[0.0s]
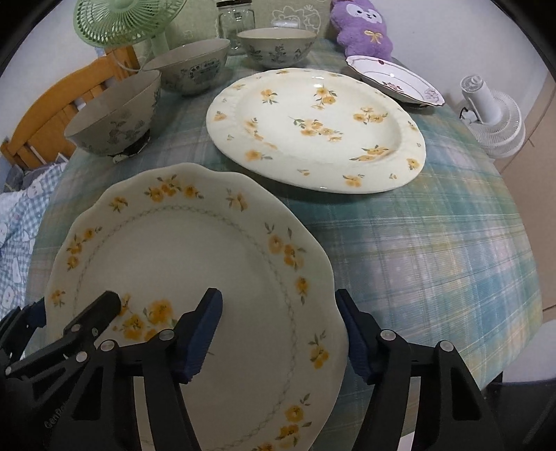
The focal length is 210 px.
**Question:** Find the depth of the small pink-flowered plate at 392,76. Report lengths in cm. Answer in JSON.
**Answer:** {"estimate_cm": 27.3}

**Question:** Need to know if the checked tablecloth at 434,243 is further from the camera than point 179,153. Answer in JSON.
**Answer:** {"estimate": false}

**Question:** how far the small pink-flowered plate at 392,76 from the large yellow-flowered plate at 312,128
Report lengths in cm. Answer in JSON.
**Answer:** {"estimate_cm": 28.3}

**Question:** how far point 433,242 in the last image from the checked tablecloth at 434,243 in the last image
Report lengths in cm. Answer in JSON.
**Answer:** {"estimate_cm": 0.1}

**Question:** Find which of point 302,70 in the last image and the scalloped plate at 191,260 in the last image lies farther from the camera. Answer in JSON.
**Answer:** {"estimate": "point 302,70 in the last image"}

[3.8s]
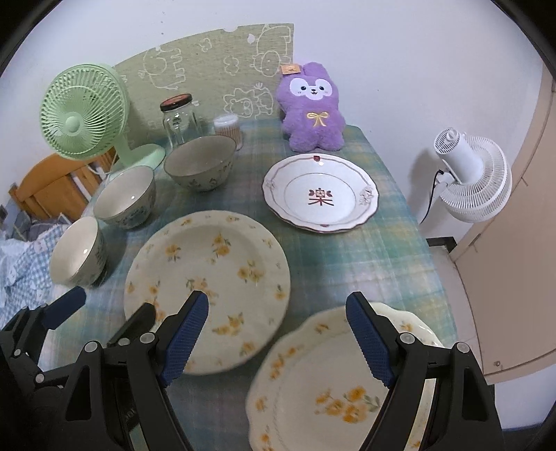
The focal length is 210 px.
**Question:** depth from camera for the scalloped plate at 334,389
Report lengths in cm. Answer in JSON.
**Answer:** {"estimate_cm": 17.4}

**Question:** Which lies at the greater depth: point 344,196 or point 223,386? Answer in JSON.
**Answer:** {"estimate": "point 344,196"}

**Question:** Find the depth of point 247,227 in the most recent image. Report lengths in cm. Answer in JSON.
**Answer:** {"estimate_cm": 26.9}

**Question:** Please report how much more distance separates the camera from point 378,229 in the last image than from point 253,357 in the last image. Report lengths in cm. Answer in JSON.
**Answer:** {"estimate_cm": 9.3}

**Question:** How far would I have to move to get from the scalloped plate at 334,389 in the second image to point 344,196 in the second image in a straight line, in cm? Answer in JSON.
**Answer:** {"estimate_cm": 27.8}

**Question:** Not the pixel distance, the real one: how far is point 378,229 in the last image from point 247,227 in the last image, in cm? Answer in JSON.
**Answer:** {"estimate_cm": 19.3}

